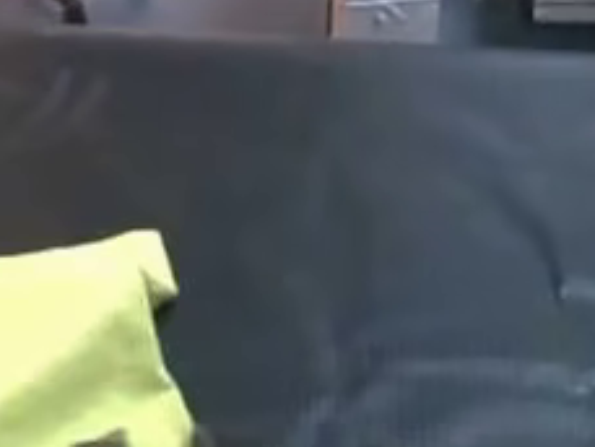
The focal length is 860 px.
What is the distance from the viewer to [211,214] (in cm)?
29.6

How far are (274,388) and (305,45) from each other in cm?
17.2

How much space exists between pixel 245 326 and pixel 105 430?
2.06 inches

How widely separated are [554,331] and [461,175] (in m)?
0.069

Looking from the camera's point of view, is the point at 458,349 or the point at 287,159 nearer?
the point at 458,349

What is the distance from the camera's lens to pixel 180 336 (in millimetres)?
258

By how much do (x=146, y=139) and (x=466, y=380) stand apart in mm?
149

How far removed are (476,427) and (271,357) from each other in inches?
2.29

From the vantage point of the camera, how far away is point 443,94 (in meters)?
0.342

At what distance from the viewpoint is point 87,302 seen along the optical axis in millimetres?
259

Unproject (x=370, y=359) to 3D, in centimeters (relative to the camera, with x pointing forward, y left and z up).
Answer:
(25.3, -2.0, -3.9)

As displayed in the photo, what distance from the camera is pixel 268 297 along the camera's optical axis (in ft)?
0.884

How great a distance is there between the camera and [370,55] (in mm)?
361

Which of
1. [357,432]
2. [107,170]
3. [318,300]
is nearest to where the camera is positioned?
[357,432]

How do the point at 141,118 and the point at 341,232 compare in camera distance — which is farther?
the point at 141,118

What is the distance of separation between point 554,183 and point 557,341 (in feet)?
0.223

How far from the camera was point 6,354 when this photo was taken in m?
0.249

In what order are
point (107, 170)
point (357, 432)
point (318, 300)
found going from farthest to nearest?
point (107, 170) > point (318, 300) > point (357, 432)

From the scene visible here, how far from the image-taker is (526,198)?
0.990 feet

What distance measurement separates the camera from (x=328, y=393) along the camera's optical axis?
24.5cm

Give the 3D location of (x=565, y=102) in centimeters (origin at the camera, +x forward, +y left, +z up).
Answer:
(33.8, -9.4, 4.4)

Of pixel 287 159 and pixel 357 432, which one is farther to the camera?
pixel 287 159

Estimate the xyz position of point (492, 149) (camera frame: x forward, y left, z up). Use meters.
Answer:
(0.319, -0.066, 0.026)
